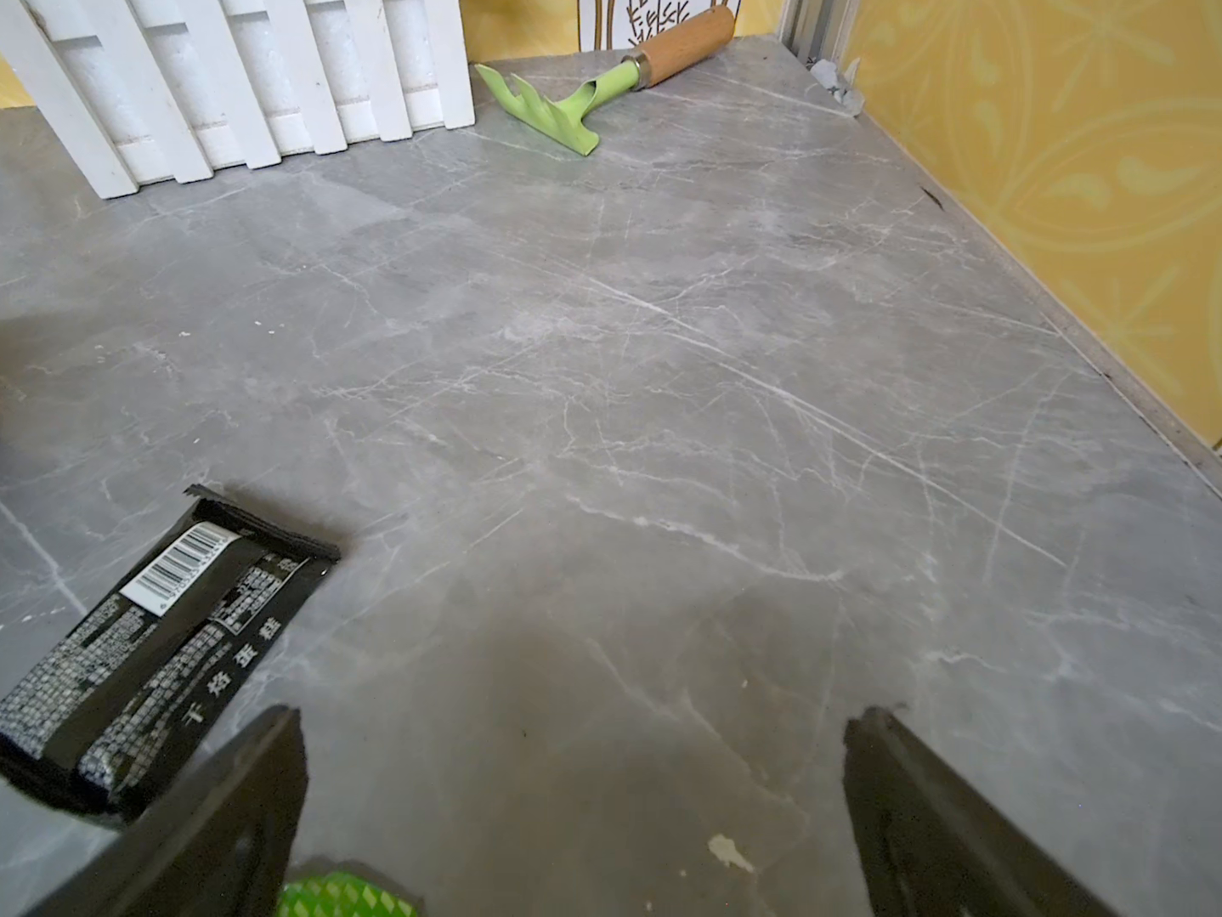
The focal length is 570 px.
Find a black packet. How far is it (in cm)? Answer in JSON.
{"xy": [97, 727], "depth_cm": 13.0}
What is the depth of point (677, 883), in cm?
12.9
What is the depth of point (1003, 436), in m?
0.20
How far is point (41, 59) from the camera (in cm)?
25.9
